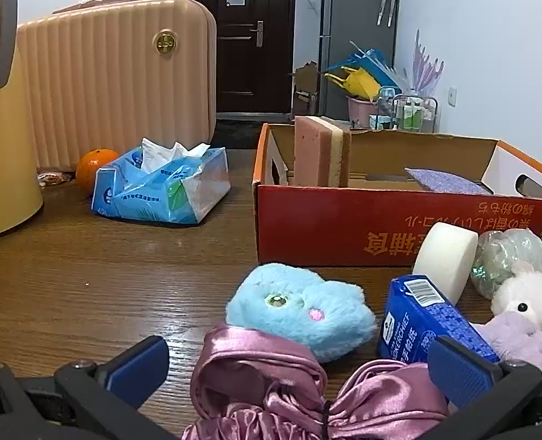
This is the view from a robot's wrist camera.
(1) Depth estimate for the spot at x=454, y=187, please. Report lengths in m. Roughly is fine. Answer in JSON.
Solution: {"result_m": 0.40}
(2) Depth estimate for the spot at x=294, y=101, please. Report lengths in m. Roughly is fine. Answer in JSON.
Solution: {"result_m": 4.53}
(3) Depth estimate for the spot at x=435, y=208, please. Report lengths in m. Roughly is fine. Answer in JSON.
Solution: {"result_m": 0.31}
(4) Depth estimate for the spot at x=501, y=11, please. Report lengths in m. Roughly is fine. Answer in JSON.
Solution: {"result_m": 1.24}
(5) Depth estimate for the spot at x=379, y=44, please. Report lengths in m. Roughly is fine. Answer in JSON.
Solution: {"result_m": 2.81}
(6) Depth estimate for the spot at x=253, y=335, please. Report lengths in m. Roughly is fine. Answer in JSON.
Solution: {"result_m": 0.18}
(7) Please tell me the depth of the spot at x=421, y=143 as seen from the camera. Report lengths in m. Roughly is fine. Answer in JSON.
Solution: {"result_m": 0.51}
(8) what is distance between the spot at x=253, y=335 and the spot at x=454, y=187
Report lengths in m. Roughly is fine. Answer in JSON.
Solution: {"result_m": 0.31}
